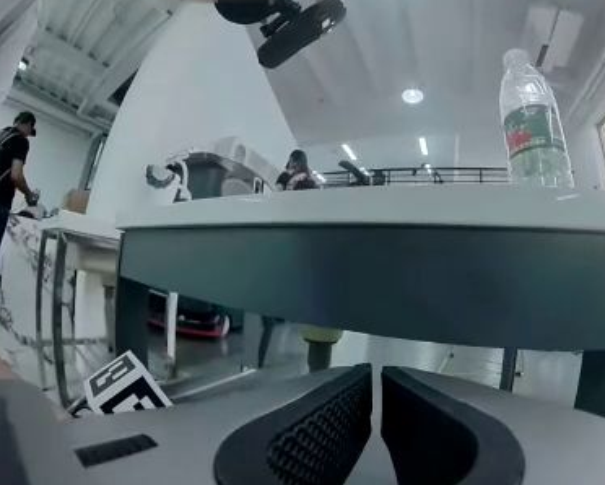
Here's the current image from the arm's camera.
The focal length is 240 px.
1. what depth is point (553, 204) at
10.4 centimeters
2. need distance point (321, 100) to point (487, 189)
646.8 centimeters
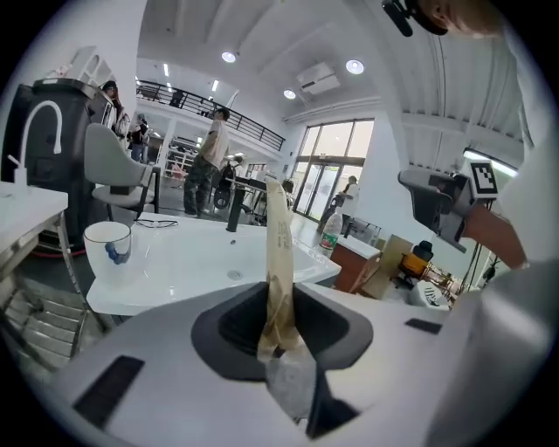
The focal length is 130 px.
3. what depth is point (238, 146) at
519.9 centimeters
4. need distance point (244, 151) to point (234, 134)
103.9 centimeters
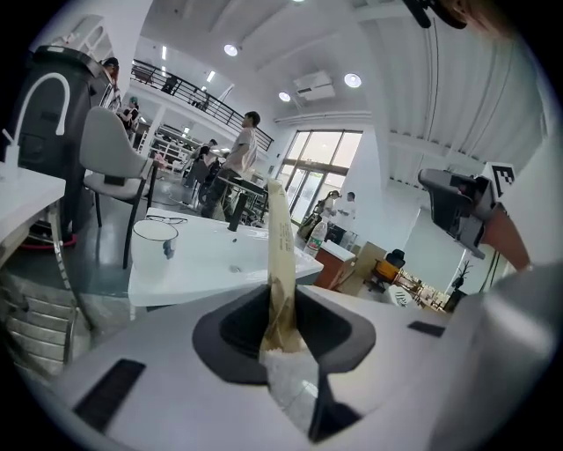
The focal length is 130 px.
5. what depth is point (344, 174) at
422.2 centimeters
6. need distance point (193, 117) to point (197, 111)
27.8 centimeters
